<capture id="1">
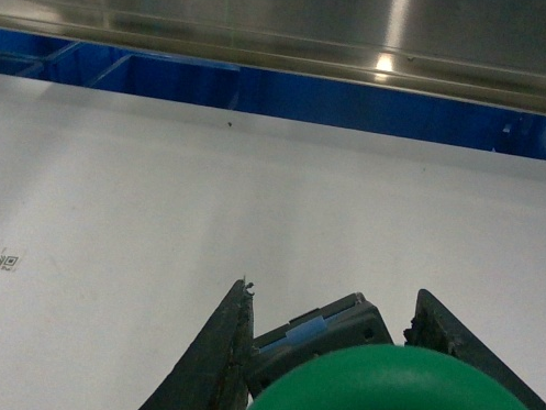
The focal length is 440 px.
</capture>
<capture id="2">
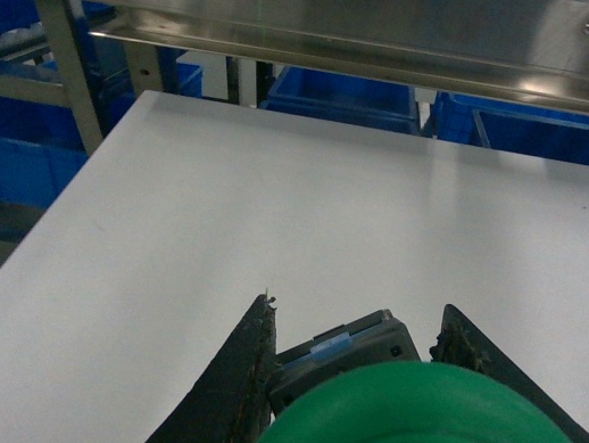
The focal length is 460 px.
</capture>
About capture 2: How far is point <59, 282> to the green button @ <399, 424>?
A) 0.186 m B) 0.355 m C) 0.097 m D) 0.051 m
B
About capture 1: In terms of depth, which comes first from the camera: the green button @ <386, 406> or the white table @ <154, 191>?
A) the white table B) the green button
B
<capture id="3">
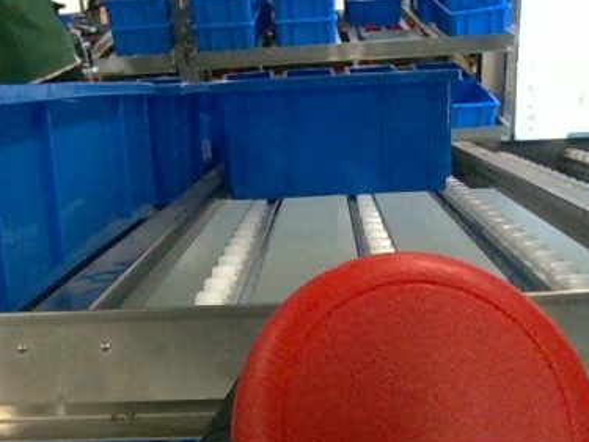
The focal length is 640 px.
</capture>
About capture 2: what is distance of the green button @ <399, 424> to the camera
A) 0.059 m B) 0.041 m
A
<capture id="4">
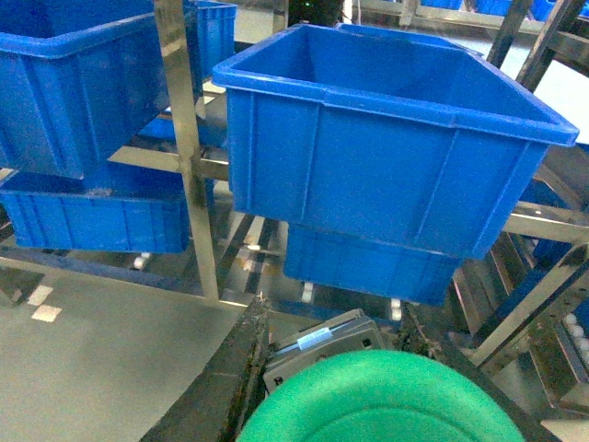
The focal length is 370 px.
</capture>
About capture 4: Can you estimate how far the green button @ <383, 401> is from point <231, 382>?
0.028 m
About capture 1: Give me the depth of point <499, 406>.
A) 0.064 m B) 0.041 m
A
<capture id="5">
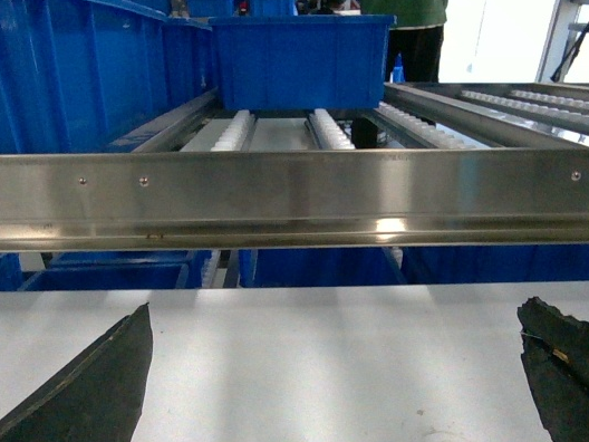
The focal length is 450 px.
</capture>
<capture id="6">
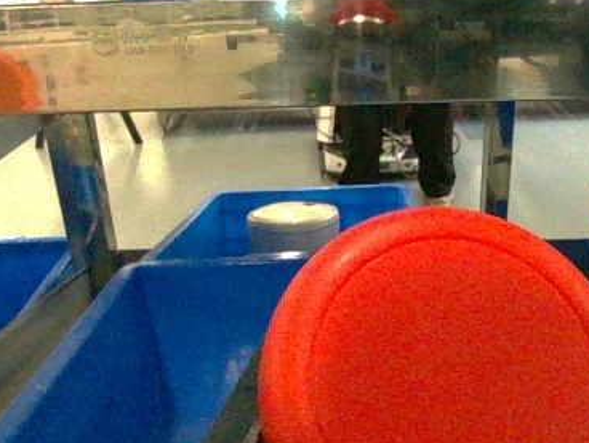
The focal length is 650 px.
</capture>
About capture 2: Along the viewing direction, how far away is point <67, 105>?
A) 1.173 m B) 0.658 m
B
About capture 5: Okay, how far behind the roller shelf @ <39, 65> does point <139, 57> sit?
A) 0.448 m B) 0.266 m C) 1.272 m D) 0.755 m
B
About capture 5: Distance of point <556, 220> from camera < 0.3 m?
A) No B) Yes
A
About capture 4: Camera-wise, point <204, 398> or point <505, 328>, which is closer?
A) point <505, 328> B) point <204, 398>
B
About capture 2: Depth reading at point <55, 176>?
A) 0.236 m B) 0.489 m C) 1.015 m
C
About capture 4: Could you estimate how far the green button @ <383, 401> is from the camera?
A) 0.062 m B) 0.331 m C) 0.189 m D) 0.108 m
A
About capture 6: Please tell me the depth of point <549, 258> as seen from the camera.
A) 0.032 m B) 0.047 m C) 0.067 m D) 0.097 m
C
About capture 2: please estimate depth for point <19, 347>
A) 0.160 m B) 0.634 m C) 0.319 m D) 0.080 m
C
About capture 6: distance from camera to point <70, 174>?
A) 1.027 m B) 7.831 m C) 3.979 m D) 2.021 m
A
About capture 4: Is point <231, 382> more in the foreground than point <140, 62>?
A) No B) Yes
B
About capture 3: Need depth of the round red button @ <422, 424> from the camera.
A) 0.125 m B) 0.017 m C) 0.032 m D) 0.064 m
D
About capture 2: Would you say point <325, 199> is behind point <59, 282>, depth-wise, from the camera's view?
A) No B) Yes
B
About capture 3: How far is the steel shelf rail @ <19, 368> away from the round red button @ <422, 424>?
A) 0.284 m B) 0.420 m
B
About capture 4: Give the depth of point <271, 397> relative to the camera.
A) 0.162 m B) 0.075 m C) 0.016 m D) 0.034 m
B
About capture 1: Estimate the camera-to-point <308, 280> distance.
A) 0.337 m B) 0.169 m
A
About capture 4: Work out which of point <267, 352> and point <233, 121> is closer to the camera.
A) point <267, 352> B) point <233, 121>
A
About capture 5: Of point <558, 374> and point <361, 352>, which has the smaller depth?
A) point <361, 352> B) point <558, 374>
B
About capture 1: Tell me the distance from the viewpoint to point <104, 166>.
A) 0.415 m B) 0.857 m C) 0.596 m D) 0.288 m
A
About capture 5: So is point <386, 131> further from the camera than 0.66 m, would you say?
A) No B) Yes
B
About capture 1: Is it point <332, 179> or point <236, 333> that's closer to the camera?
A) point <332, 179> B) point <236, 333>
B
